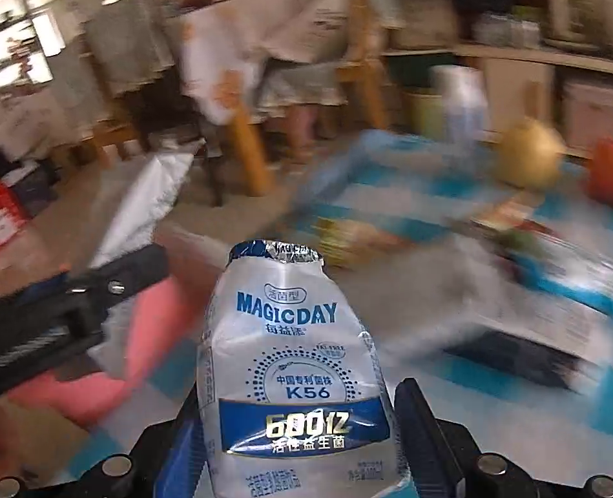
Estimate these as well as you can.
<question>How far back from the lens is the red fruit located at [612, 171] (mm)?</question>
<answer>325 millimeters</answer>
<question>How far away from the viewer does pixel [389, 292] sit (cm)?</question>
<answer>25.5 centimeters</answer>
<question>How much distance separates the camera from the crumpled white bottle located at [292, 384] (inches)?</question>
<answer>4.0 inches</answer>
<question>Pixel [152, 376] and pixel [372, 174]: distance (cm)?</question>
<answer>36.0 centimeters</answer>
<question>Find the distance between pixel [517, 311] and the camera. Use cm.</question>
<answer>20.8 centimeters</answer>
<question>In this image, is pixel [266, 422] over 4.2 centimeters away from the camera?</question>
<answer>Yes</answer>
